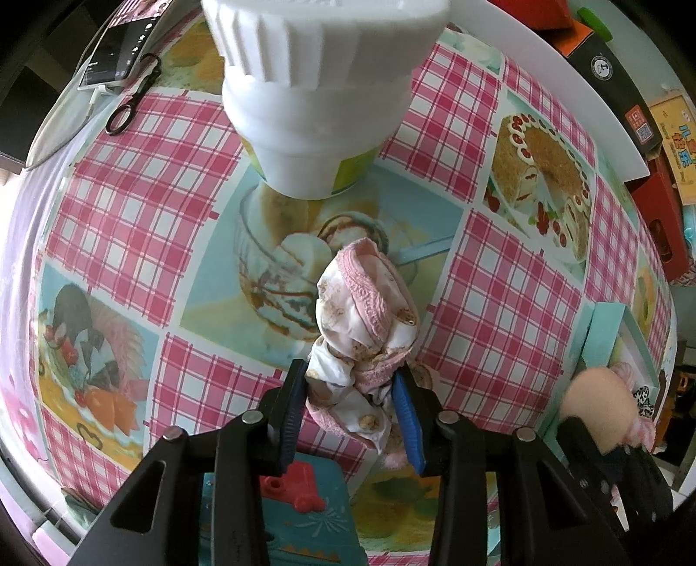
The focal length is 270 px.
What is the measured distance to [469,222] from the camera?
0.13 metres

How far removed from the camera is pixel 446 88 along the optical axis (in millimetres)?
122

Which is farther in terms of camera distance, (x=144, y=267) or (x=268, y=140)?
(x=144, y=267)

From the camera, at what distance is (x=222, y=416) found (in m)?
0.12

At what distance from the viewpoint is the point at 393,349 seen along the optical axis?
106 millimetres

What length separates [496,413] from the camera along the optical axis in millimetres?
138

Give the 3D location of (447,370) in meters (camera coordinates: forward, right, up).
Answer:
(0.132, 0.054, -0.038)

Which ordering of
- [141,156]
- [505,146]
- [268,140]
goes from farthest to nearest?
1. [505,146]
2. [141,156]
3. [268,140]

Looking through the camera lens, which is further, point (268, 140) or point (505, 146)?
point (505, 146)

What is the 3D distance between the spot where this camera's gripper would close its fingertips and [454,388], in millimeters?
61

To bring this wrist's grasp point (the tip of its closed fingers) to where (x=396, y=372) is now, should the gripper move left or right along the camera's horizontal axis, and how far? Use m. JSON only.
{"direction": "right", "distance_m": 0.021}

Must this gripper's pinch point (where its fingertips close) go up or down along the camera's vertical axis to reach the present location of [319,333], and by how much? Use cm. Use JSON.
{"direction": "up", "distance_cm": 1.9}

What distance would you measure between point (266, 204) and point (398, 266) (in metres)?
0.07

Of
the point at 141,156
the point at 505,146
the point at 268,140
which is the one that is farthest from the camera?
the point at 505,146

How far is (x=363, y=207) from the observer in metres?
0.12

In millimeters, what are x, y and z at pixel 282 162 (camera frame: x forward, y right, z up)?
(74, -20, 43)

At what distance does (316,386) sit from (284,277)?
51 mm

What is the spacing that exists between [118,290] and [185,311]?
0.05 metres

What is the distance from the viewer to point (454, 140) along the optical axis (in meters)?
0.13

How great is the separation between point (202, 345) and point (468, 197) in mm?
159

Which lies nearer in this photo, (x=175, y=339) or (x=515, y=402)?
(x=175, y=339)

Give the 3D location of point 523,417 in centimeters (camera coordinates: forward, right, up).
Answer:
(14.2, 12.2, -8.1)

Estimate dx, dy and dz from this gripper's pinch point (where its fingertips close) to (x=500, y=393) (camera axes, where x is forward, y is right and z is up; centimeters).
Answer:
(0.7, 9.5, -2.3)

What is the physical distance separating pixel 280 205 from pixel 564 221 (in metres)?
0.19

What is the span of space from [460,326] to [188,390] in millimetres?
147

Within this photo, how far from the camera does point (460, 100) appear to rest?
12.4cm

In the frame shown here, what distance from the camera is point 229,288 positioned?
11.6cm
